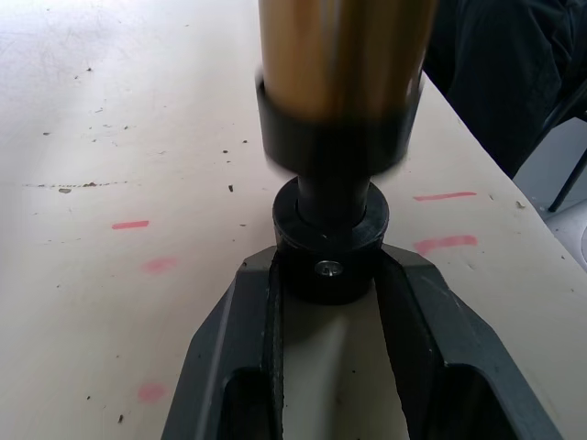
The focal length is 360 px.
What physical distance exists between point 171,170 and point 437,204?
0.099 m

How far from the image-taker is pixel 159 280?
10.4cm

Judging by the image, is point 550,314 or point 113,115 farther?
point 113,115

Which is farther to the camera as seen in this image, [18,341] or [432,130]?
[432,130]

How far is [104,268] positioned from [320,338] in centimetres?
6.6

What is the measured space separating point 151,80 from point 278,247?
0.133 metres

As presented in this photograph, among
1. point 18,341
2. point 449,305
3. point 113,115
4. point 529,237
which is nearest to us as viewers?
point 449,305

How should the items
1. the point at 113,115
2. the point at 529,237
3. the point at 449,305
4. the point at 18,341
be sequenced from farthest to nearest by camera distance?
1. the point at 113,115
2. the point at 529,237
3. the point at 18,341
4. the point at 449,305

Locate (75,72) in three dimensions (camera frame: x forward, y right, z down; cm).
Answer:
(17.7, -11.0, -7.3)

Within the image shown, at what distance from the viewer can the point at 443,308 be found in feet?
0.220

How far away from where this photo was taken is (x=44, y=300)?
0.320 feet

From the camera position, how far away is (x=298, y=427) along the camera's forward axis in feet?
0.262

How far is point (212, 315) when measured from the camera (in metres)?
0.069

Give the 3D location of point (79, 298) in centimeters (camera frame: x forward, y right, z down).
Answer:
(9.9, -6.0, 2.2)

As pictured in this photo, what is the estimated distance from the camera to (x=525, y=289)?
0.108m

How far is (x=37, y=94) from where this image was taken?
163mm

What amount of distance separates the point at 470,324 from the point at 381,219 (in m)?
0.030

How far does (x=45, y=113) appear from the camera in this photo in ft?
0.508

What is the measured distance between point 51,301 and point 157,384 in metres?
0.040

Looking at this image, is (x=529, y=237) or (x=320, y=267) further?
(x=529, y=237)

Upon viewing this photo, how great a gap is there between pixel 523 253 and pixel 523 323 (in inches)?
1.08

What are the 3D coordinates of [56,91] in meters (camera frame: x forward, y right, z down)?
(0.166, -0.112, -0.060)

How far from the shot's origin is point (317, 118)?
0.060m
